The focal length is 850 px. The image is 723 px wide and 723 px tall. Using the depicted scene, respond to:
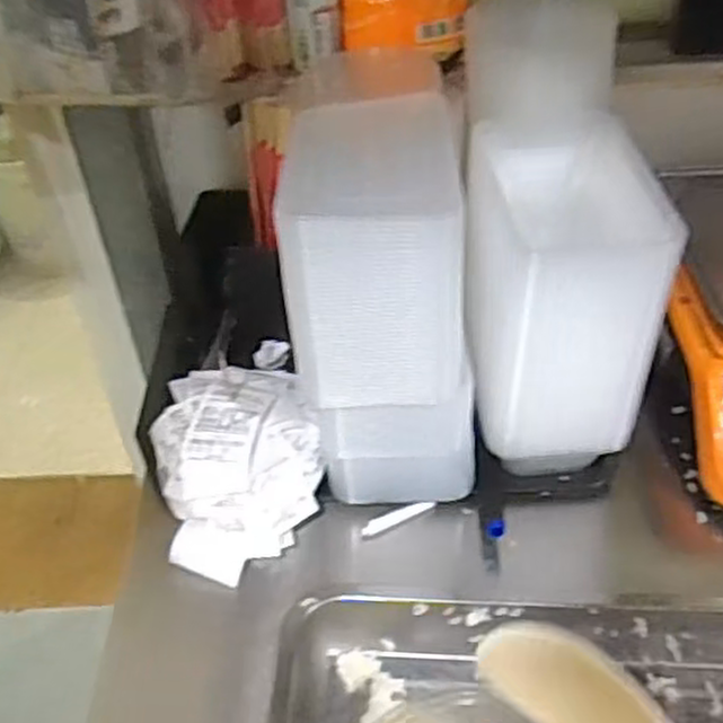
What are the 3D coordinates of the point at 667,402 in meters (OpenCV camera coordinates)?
(0.277, 0.037, 0.763)

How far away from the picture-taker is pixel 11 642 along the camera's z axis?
1.532 m

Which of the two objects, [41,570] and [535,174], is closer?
[535,174]

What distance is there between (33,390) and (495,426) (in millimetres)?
1966

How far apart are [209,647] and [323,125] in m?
0.390

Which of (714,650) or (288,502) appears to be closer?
(714,650)

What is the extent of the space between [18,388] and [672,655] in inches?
83.26

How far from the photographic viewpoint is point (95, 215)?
2.718 ft

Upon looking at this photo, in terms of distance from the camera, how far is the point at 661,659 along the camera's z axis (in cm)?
59.5

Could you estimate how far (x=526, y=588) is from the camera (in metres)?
0.703

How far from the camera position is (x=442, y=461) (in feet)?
2.210

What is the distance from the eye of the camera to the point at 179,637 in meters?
0.634

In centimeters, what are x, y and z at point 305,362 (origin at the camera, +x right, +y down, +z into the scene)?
(-4.0, 0.1, 60.6)

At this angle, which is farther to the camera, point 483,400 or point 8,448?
point 8,448

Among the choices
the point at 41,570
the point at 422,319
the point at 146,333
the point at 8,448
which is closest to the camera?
the point at 422,319

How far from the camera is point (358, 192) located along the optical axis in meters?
0.534

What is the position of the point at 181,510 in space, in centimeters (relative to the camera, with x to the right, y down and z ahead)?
(-14.5, 11.9, 69.0)

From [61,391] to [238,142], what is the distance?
1.759 m

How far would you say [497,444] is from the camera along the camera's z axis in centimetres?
68.2

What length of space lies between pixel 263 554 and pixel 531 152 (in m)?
0.382

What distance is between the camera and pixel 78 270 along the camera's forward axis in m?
0.908

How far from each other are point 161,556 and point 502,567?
271 mm

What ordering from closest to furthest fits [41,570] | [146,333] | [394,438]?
[394,438] → [146,333] → [41,570]
